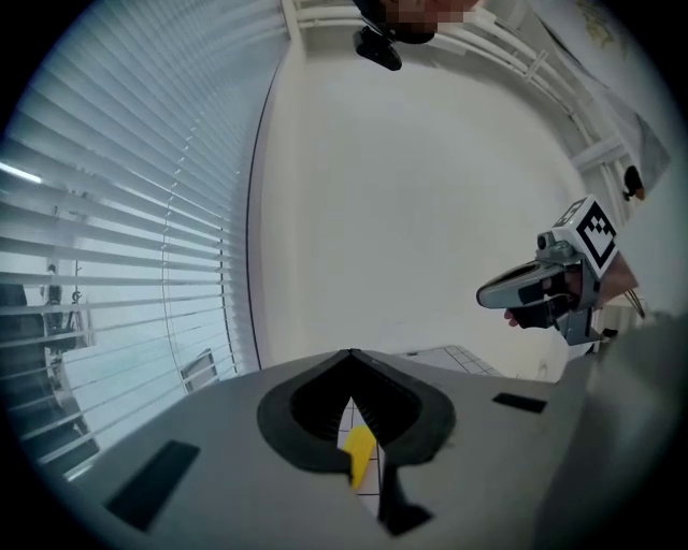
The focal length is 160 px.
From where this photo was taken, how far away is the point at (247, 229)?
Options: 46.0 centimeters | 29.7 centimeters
29.7 centimeters
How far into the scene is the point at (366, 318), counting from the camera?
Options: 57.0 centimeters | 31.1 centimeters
57.0 centimeters
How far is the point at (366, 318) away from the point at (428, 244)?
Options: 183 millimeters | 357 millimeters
357 millimeters
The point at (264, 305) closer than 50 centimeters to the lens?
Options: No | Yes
Yes
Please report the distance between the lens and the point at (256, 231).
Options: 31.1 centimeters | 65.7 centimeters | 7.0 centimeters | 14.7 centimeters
31.1 centimeters
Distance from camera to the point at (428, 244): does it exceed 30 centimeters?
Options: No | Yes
Yes
